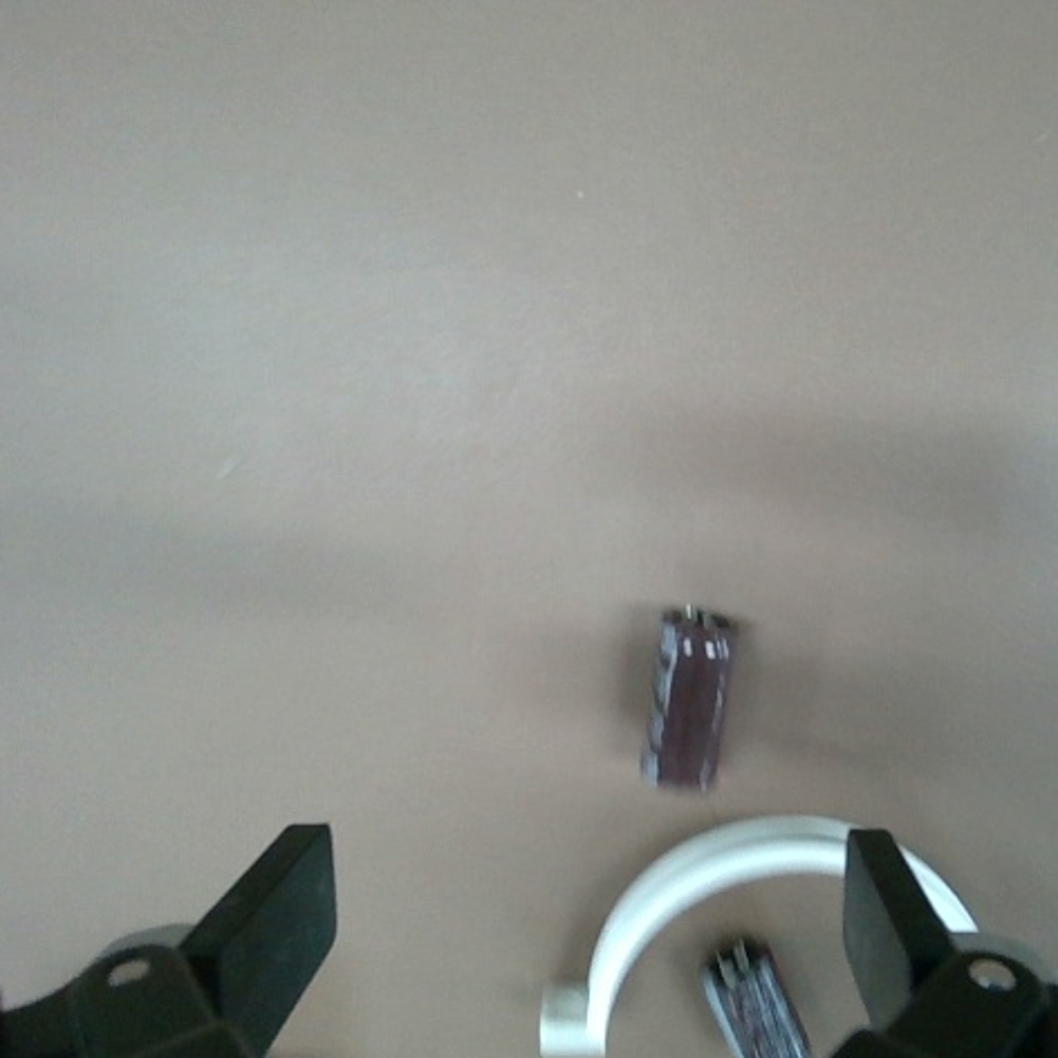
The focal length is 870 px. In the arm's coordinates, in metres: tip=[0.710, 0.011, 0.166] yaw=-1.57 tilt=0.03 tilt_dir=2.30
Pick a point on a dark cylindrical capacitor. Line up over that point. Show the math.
Dark cylindrical capacitor: pixel (693, 662)
Going straight down, the gripper lands at: (628, 662)
Offset right in the picture ≈ 0.024 m
Offset up in the picture ≈ 0.005 m
Picture right, in the arm's axes = (cos(yaw), sin(yaw)) = (cos(-1.57), sin(-1.57)) = (0.001, -1.000)
Picture up, in the arm's axes = (-sin(yaw), cos(yaw)) = (1.000, 0.001)
Move = offset right × picture right + offset up × picture up = 0.024 × (0.001, -1.000) + 0.005 × (1.000, 0.001) = (0.005, -0.024) m
Goal = tip + move = (0.710, 0.011) + (0.005, -0.024) = (0.715, -0.013) m
Length of the move = √(0.005² + (-0.024)²) = 0.025 m
Lined up already (within 0.02 m)? 0.025 ≥ 0.02, so no
